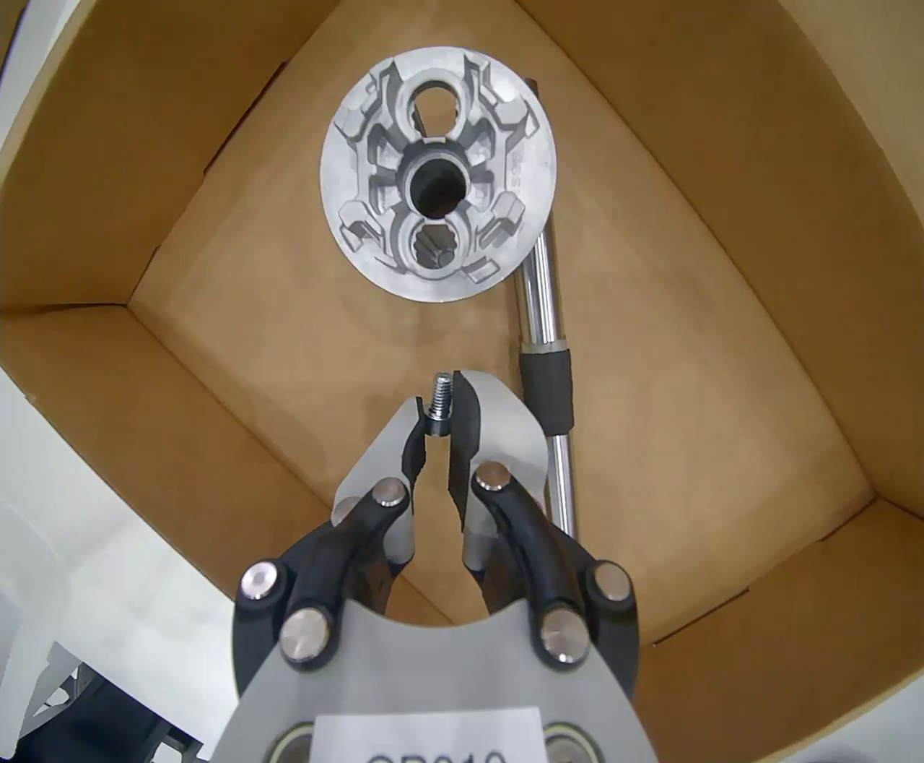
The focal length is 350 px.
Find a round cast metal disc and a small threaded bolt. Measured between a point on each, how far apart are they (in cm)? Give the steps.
Round cast metal disc: at (439, 191), depth ~ 9.1 cm
Small threaded bolt: at (437, 407), depth ~ 12.0 cm
Offset in the image plane ~ 6.0 cm
Depth offset = 12.0 - 9.1 = 2.9 cm
Total distance = sqrt(offset in the image plane**2 + depth offset**2) = sqrt(6.0**2 + 2.9**2) = 6.7 cm
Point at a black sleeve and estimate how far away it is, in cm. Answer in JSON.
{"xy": [548, 369], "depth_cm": 13.1}
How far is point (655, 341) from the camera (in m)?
0.14
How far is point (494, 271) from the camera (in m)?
0.09
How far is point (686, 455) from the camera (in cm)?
14.7
